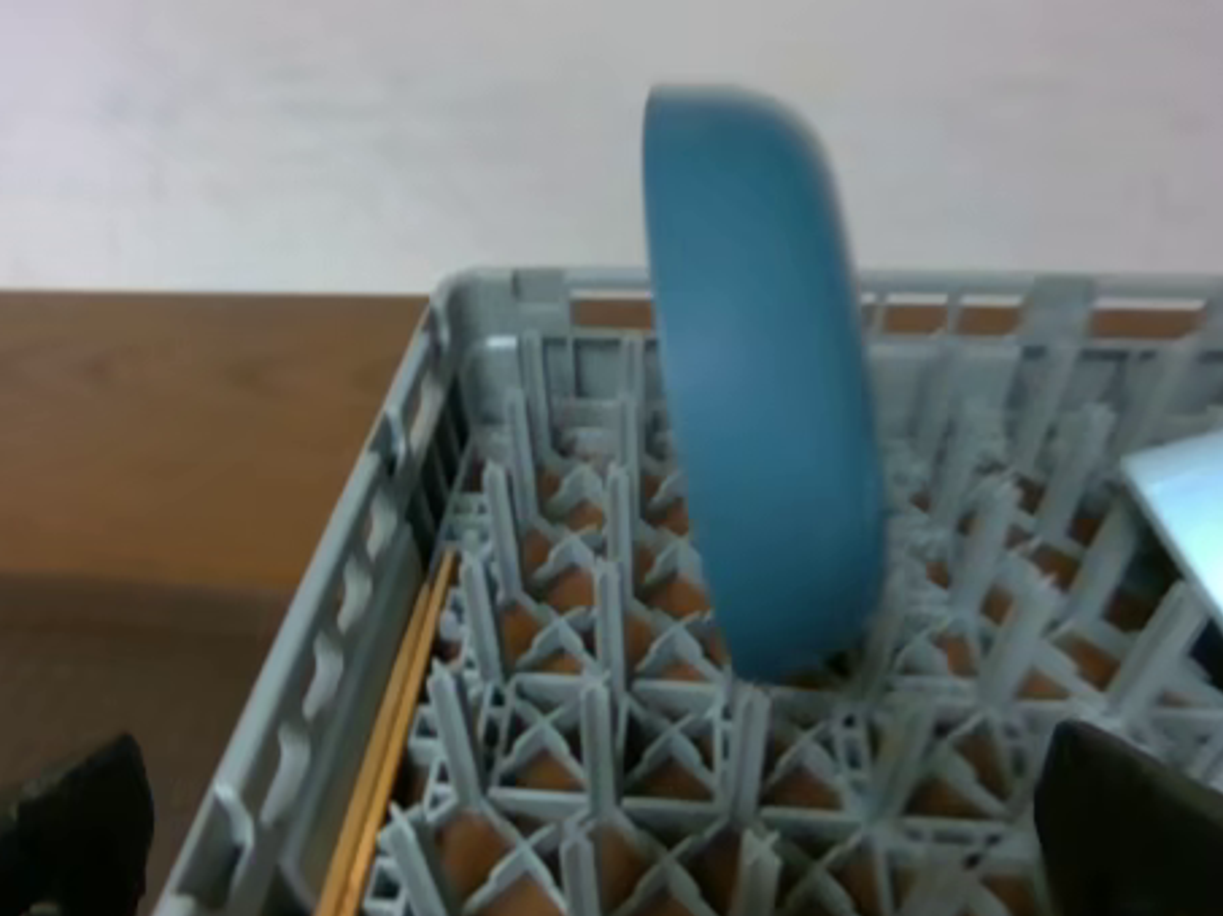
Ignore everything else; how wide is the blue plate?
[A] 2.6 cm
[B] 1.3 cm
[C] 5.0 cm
[C]
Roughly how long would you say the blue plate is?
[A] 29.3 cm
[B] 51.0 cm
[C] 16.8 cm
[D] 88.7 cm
[C]
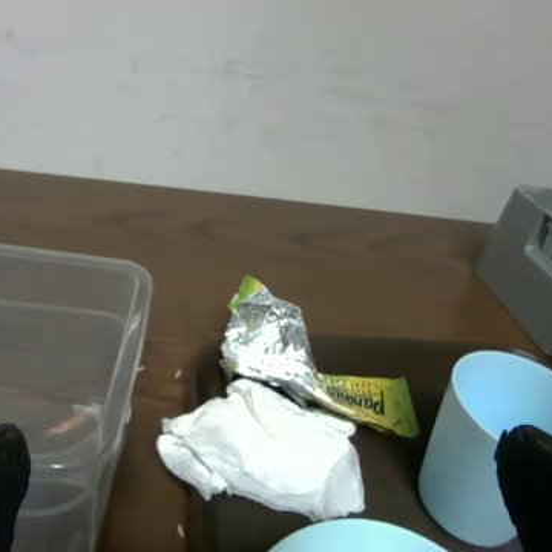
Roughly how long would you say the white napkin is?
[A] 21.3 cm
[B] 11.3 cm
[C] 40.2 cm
[B]
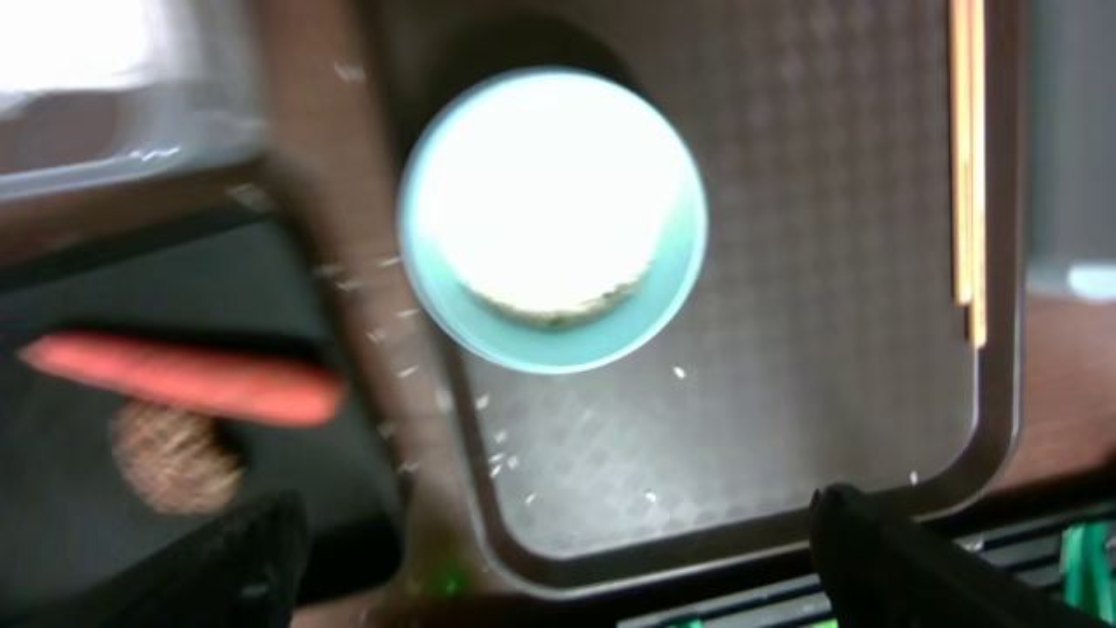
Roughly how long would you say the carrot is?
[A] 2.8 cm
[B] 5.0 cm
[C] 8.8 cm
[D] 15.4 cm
[D]
